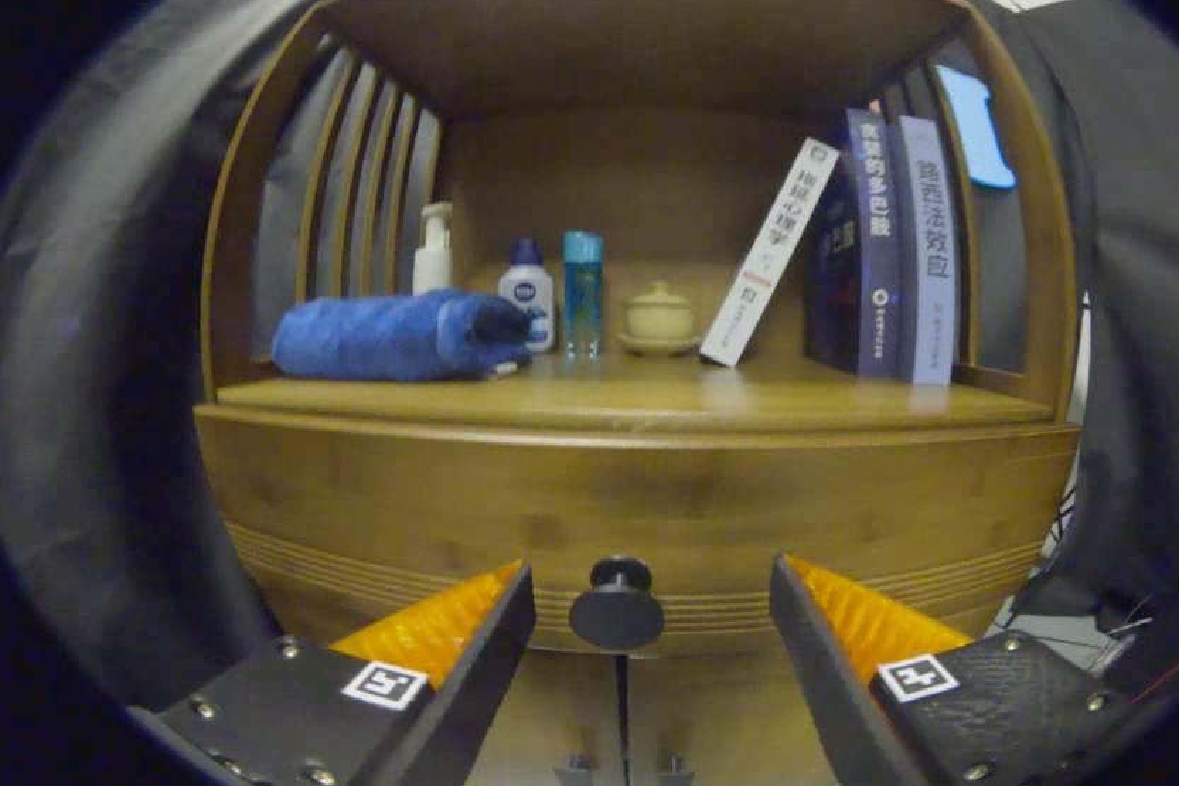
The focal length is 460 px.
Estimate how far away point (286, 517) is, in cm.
19.7
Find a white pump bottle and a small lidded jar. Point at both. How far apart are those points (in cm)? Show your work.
White pump bottle: pixel (430, 249), depth ≈ 42.0 cm
Small lidded jar: pixel (658, 317), depth ≈ 43.3 cm
Offset in the image plane ≈ 25.3 cm
Depth offset = 43.3 - 42.0 = 1.3 cm
Straight-line distance = sqrt(offset in the image plane^2 + depth offset^2) = sqrt(25.3^2 + 1.3^2) = 25.3 cm
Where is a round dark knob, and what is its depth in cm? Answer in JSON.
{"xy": [617, 604], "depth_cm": 16.1}
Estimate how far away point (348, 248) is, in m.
0.333
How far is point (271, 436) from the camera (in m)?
0.190
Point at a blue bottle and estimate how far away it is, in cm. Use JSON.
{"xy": [582, 291], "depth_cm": 44.9}
